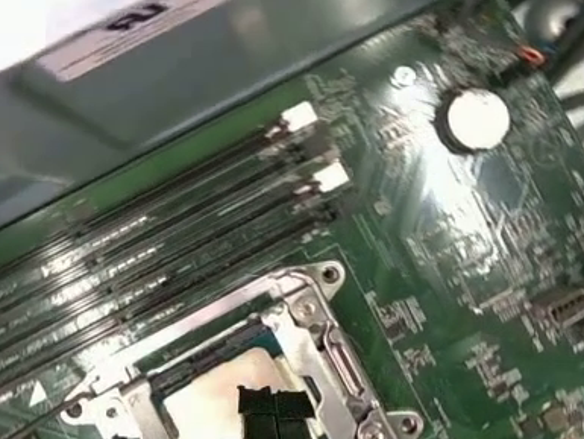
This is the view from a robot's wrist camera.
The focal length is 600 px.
What is the true 3D distance from the surface at (75, 354) to the surface at (557, 195)? In cm, please. No need to be exact. Use a full sentence.
Measured in 3D, the distance from the surface at (75, 354) to the surface at (557, 195) is 17 cm.
Along the viewing direction, how far away is the white label at (134, 28)? In cm, please. No need to be exact. Use a full sentence.
The depth of the white label at (134, 28) is 9 cm.
How far off is the white label at (134, 28) from the round coin battery at (474, 117)? In cm, please. No need to be exact. Use a full sentence.
The direct distance between the round coin battery at (474, 117) and the white label at (134, 28) works out to 14 cm.
Relative to the camera, is the surface at (557, 195) farther off than the surface at (146, 41)?
Yes.
For this image, determine the depth of the round coin battery at (474, 117). In cm, please. No need to be exact. Use a full sentence.
The camera is separated from the round coin battery at (474, 117) by 20 cm.
